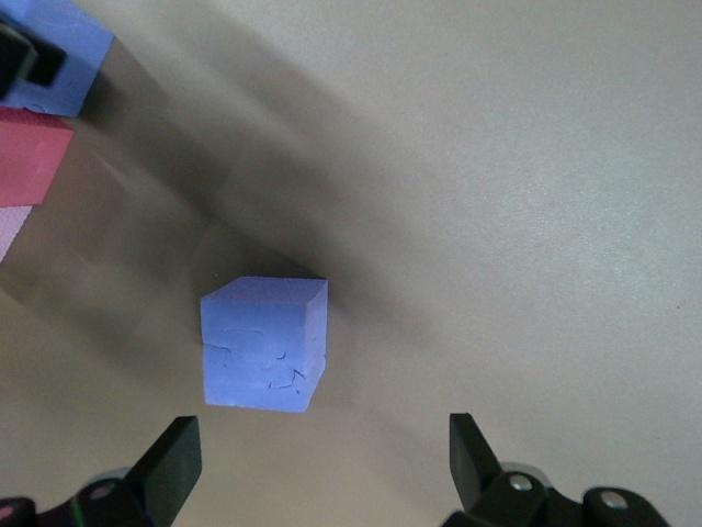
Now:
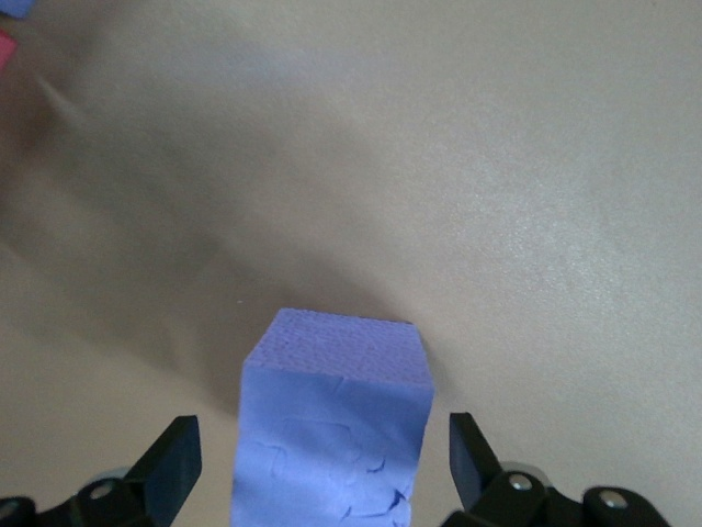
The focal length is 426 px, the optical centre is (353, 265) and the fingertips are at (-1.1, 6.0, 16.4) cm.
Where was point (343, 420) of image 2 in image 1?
[259, 328]
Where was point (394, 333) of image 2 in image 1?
[308, 283]
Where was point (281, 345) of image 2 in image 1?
[228, 291]
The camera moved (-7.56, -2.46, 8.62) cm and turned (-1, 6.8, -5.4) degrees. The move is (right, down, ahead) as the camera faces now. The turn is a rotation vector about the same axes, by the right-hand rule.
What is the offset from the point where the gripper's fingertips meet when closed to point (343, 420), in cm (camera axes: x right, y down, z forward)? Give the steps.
Match in image 1: (259, 328)
Lens distortion: small
Without the rotation = (259, 328) rotated by (1, -6.8, 5.4) degrees = (199, 311)
Parallax in x = 199 - 343 = -144 px
Pixels from centre = 199 - 353 = -154 px
Depth = (focal length * move right - pixels from centre * move ahead) / parallax = (426 * (-7.56) - (-154) * 8.62) / (-144) = (-3220.56 - (-1327.48)) / (-144) = -1893.08 / (-144) = 13.1 cm
Right of the camera = (x - centre x) * depth / focal length = (343 - 353) * 13.1 / 426 = -0.3 cm
Down from the camera = (y - centre y) * depth / focal length = (420 - 265) * 13.1 / 426 = 4.8 cm
From the fingertips = (right, down, depth) - fingertips = (-0.3, 4.8, 13.1) - (-1.1, 6.0, 16.4) = (0.8, -1.2, -3.3) cm
Between the fingers? maybe
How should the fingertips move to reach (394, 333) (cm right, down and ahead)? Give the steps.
Match in image 1: (308, 283)
Lens distortion: small
Without the rotation = (308, 283) rotated by (1, -6.8, 5.4) degrees = (255, 269)
Parallax in x = 255 - 394 = -139 px
Pixels from centre = 255 - 353 = -98 px
Depth = (focal length * move right - pixels from centre * move ahead) / parallax = (426 * (-7.56) - (-98) * 8.62) / (-139) = (-3220.56 - (-844.76)) / (-139) = -2375.8 / (-139) = 17.1 cm
Right of the camera = (x - centre x) * depth / focal length = (394 - 353) * 17.1 / 426 = 1.6 cm
Down from the camera = (y - centre y) * depth / focal length = (333 - 265) * 17.1 / 426 = 2.7 cm
From the fingertips = (right, down, depth) - fingertips = (1.6, 2.7, 17.1) - (-1.1, 6.0, 16.4) = (2.7, -3.3, 0.7) cm
Between the fingers? no
